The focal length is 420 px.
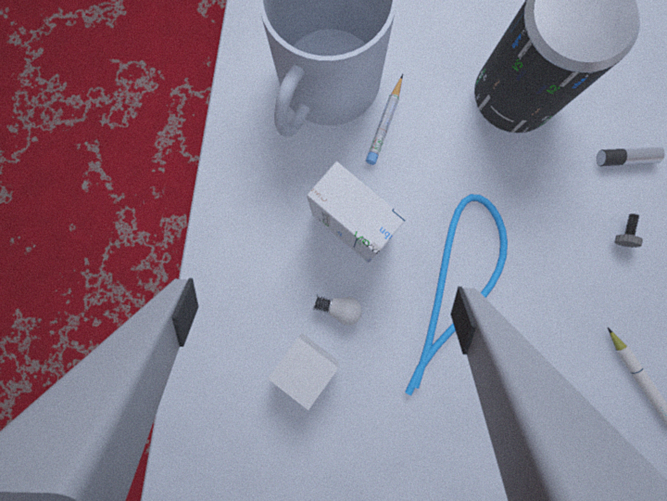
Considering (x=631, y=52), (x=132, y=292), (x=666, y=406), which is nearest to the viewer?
(x=666, y=406)

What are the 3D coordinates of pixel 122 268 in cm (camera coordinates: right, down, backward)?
(-52.3, 4.5, -104.9)

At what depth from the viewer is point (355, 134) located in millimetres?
375

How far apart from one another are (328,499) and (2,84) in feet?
4.30

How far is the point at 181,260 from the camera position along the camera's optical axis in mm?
1051

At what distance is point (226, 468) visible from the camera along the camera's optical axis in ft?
1.13

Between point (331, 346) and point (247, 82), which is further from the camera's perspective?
point (247, 82)

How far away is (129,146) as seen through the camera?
3.554ft

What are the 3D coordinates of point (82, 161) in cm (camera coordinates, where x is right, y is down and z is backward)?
(-63.9, -22.6, -107.9)

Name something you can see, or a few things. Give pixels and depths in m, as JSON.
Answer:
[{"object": "pencil", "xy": [383, 123], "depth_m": 0.367}, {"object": "can", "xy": [552, 58], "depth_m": 0.269}, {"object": "bulb", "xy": [340, 308], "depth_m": 0.339}, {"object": "box", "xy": [353, 211], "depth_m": 0.292}, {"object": "block", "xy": [305, 371], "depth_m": 0.316}, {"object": "bolt", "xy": [630, 233], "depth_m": 0.352}]

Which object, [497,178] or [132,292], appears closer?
[497,178]

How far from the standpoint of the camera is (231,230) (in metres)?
0.37

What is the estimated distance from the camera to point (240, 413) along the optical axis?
35.0 centimetres

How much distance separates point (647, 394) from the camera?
0.34 m

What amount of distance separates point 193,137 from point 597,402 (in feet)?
3.35

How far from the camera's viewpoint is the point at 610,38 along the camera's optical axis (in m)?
0.27

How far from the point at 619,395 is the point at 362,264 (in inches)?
9.35

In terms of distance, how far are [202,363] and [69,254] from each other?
89.3 centimetres
